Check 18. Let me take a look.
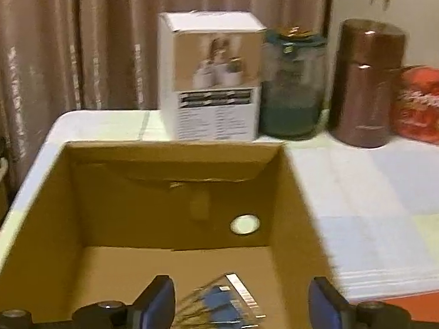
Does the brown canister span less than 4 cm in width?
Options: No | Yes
No
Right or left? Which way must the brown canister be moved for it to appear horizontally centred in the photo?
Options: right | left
left
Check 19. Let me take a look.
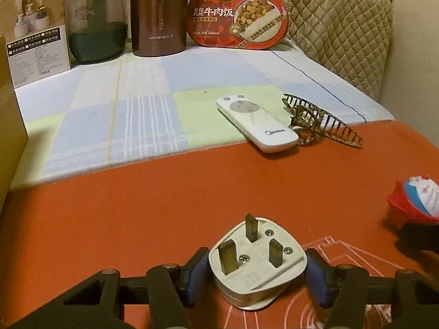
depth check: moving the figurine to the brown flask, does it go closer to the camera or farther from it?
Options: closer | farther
farther
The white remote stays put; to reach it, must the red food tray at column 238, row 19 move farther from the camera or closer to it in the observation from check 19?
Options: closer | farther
closer
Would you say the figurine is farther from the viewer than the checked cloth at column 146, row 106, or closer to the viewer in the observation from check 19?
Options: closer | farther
closer
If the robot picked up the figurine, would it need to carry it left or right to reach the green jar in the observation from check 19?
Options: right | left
left
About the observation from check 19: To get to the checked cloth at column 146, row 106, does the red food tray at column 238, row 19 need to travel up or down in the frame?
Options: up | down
down
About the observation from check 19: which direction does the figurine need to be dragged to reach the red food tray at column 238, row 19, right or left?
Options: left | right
left
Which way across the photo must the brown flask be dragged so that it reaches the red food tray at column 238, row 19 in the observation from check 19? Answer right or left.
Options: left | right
right
